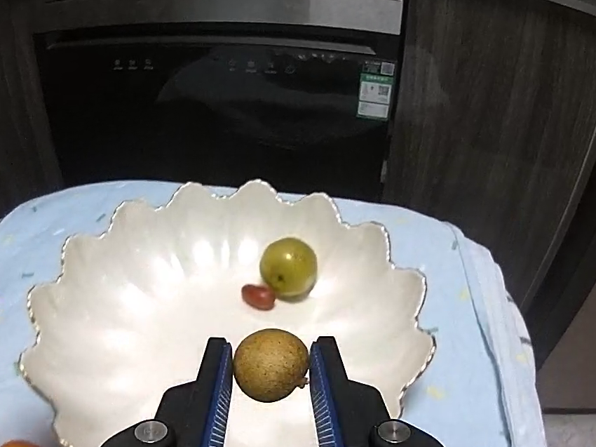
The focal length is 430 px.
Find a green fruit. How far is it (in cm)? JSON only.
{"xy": [289, 264], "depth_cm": 34.7}
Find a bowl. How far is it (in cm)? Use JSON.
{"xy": [125, 321], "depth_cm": 34.1}
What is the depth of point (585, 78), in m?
0.45
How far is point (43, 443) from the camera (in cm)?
25.4
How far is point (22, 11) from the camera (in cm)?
57.0
